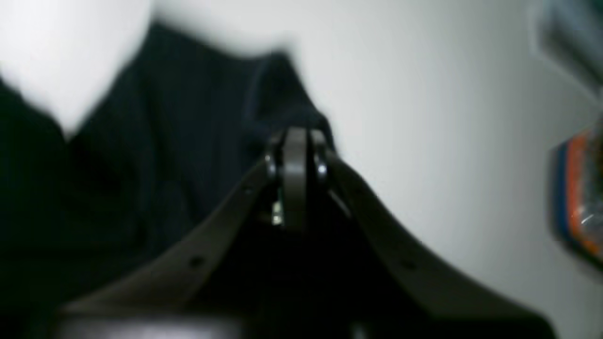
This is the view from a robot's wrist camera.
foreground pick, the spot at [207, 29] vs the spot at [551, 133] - The spot at [207, 29]
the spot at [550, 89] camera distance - 0.283 m
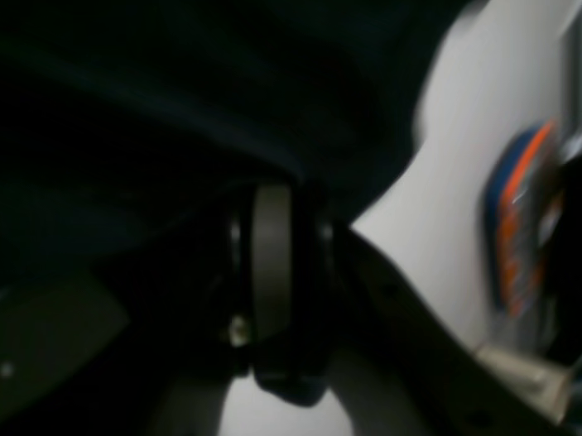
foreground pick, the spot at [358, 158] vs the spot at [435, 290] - The spot at [358, 158]
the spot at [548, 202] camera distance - 0.510 m
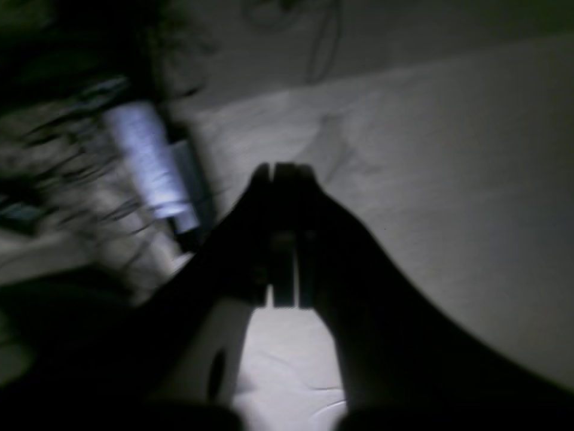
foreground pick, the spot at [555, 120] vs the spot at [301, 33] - The spot at [301, 33]
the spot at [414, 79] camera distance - 0.176 m
